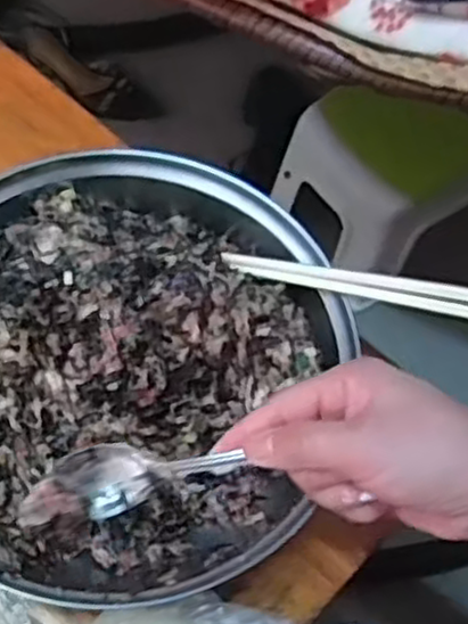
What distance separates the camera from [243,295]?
485mm

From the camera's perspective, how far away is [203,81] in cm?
126.9

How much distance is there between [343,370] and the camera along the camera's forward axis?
0.379 meters

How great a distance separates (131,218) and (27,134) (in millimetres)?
147

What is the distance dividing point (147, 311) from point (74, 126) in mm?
213

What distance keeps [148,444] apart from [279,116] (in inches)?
34.79

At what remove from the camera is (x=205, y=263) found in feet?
1.641

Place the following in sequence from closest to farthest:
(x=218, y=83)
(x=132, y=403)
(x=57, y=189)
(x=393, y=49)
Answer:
(x=132, y=403) < (x=57, y=189) < (x=393, y=49) < (x=218, y=83)

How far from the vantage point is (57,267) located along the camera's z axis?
1.556 feet

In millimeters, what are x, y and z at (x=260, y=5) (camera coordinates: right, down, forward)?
(18, -231, 644)

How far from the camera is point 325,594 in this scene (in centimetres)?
48.4

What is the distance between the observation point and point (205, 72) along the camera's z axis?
1.262 metres

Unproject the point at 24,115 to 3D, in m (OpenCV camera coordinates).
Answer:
(-0.160, -0.148, 0.624)

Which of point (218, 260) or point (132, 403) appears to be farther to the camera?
point (218, 260)

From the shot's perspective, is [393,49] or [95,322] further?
[393,49]

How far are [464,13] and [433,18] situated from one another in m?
0.020

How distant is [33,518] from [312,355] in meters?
0.186

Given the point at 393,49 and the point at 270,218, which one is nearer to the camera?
the point at 270,218

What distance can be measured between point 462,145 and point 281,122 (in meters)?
0.265

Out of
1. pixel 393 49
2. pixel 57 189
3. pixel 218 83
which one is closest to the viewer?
pixel 57 189

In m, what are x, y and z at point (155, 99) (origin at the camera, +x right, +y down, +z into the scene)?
(-0.125, -0.329, 1.301)

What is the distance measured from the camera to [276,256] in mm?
516

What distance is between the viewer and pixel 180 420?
47.8 centimetres
